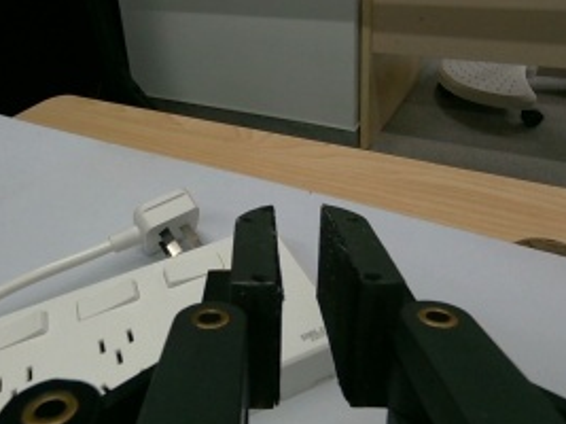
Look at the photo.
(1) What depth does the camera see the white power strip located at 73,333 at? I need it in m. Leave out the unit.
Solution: 0.203
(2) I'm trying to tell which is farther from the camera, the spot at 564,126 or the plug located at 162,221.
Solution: spot at 564,126
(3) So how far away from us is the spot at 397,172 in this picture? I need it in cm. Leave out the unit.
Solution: 36.5
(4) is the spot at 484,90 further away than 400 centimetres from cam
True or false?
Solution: false
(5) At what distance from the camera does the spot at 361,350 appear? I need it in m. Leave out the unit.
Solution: 0.081
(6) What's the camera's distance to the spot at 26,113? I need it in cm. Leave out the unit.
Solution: 52.1
